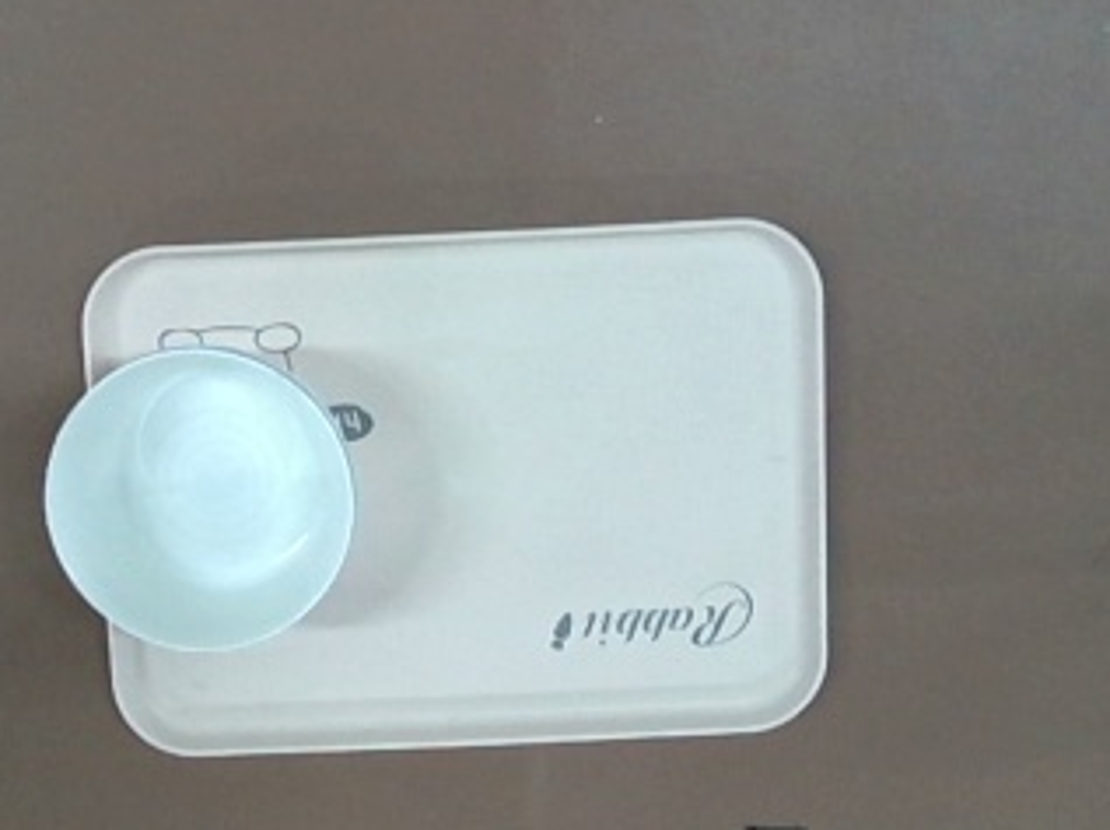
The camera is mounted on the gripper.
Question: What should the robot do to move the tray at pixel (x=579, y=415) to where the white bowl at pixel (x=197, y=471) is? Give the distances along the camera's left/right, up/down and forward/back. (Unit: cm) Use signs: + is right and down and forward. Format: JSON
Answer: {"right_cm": -16, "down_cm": 2, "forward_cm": -1}

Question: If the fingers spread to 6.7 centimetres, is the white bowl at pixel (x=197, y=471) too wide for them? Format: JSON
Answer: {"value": true}

